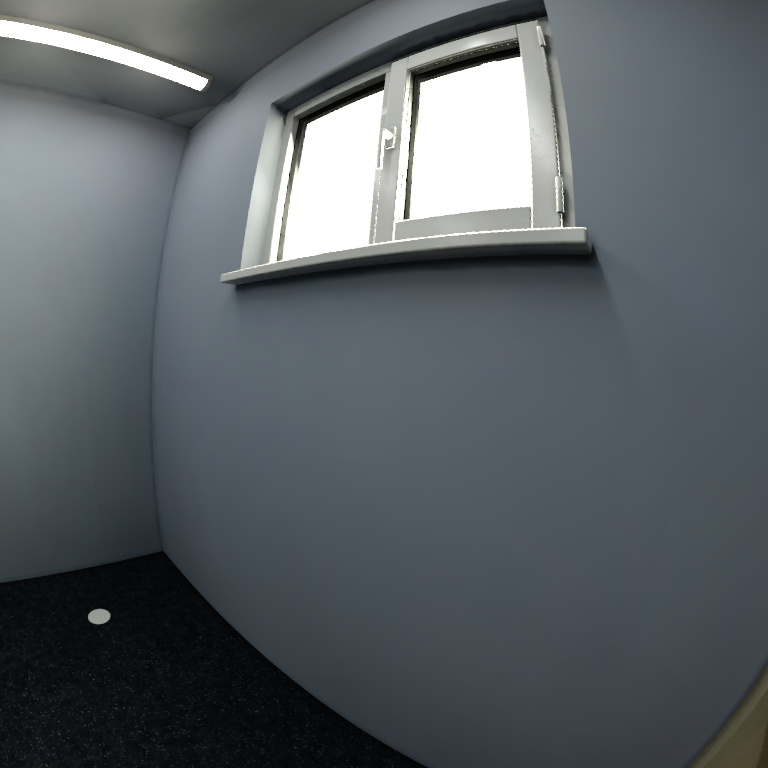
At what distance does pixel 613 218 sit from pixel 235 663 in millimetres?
1820

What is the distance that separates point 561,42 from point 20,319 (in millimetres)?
2198

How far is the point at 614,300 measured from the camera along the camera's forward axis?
0.53 metres

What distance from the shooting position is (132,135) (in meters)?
1.39

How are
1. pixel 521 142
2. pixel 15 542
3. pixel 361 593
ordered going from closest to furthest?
pixel 361 593 < pixel 15 542 < pixel 521 142

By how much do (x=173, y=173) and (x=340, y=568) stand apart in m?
2.10

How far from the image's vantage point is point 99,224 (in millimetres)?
1386

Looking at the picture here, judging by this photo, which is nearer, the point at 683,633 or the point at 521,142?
the point at 683,633

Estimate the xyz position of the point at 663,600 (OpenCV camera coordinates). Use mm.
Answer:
(492, 381, 457)

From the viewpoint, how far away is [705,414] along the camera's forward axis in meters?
0.44

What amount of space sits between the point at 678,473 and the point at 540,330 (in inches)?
13.57

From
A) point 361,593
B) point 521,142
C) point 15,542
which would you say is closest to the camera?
point 361,593

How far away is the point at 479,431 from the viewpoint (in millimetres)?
688

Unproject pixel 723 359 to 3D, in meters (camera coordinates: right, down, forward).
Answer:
(0.531, -0.038, 0.420)

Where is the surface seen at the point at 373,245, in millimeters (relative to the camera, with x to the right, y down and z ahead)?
(-22, -292, 758)

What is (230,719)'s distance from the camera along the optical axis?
848 mm

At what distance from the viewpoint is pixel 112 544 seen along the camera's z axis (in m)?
1.58

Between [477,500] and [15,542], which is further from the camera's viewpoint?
[15,542]

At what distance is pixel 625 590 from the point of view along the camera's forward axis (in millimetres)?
504

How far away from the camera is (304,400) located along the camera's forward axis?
3.221 feet

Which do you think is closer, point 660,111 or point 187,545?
point 660,111

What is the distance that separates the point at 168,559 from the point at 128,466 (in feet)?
1.94

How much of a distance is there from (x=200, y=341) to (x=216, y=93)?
1.27 m
